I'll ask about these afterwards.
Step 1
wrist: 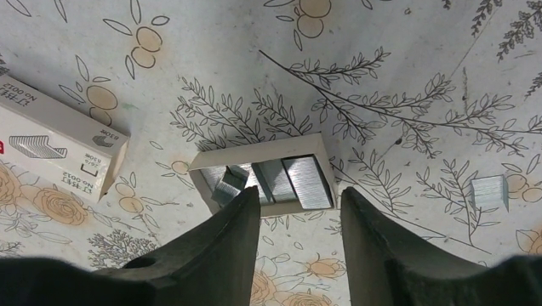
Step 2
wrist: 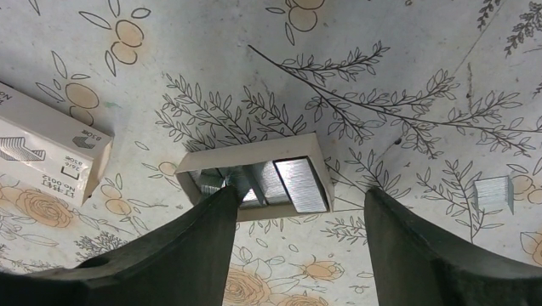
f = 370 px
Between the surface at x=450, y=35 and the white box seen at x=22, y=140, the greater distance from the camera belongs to the white box seen at x=22, y=140.
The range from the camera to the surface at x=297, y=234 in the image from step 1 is 0.18m.
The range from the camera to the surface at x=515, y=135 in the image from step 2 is 0.12m.
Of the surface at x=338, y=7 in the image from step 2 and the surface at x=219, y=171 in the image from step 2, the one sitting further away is the surface at x=219, y=171 in the image from step 2.
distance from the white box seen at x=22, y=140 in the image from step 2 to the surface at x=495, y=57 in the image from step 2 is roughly 0.17m
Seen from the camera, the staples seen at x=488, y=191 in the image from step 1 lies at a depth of 0.14m.
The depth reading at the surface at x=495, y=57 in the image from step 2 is 0.11m.
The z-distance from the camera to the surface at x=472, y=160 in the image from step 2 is 0.13m.
